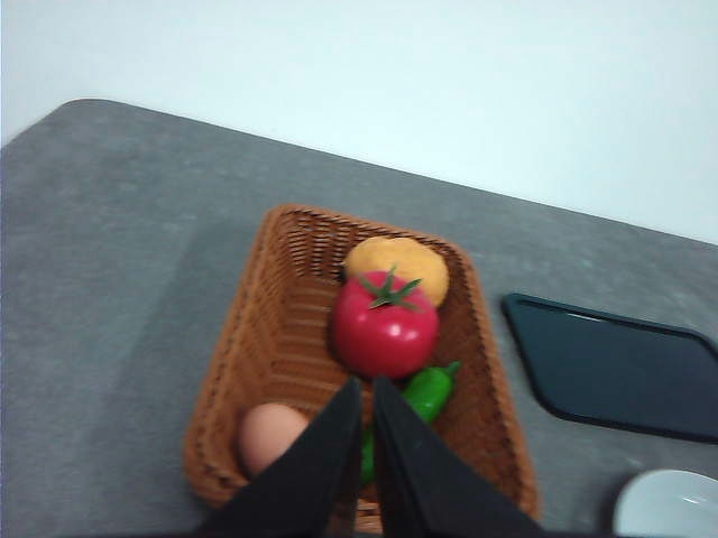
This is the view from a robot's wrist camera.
claw tip to the egg located at x=270, y=436 distance (mm) ... 186
gripper-closest of the red tomato located at x=385, y=324 and the brown wicker basket located at x=279, y=324 ... red tomato
up-down alignment to the green pepper located at x=425, y=393, tool frame (mm; count up as positive) ... -135
fingertip-to-green pepper located at x=425, y=393 lateral offset (mm; count right as positive) ... +40
